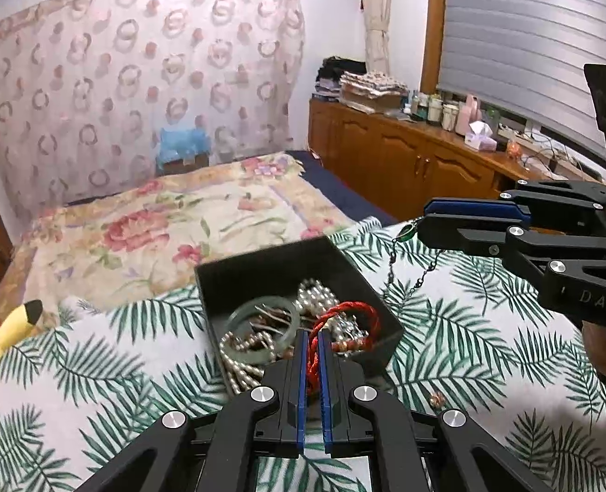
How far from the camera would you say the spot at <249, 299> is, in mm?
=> 269 millimetres
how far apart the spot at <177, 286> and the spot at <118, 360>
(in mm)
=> 478 millimetres
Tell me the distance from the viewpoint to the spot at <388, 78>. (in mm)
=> 1579 millimetres
